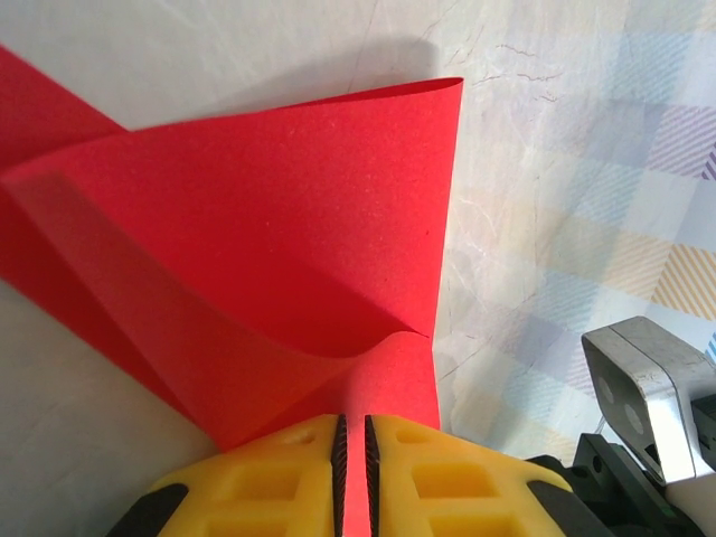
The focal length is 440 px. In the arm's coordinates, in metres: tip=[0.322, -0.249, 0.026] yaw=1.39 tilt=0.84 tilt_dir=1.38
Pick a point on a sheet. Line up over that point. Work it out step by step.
Sheet: pixel (258, 235)
Where the gripper would land: (327, 417)
Error right in the picture ≈ -0.014 m
Error up in the picture ≈ 0.048 m
Picture right, in the arm's axes = (cos(yaw), sin(yaw)) = (cos(1.39), sin(1.39)) = (0.180, 0.984)
Picture up, in the arm's axes = (-sin(yaw), cos(yaw)) = (-0.984, 0.180)
Move = error right × picture right + error up × picture up = -0.014 × (0.180, 0.984) + 0.048 × (-0.984, 0.180) = (-0.050, -0.005) m
Target = tip + move = (0.322, -0.249) + (-0.050, -0.005) = (0.272, -0.254) m
Distance to move = √((-0.050)² + (-0.005)²) = 0.050 m
Lined up to begin with (within 0.02 m)? 0.050 ≥ 0.02, so no
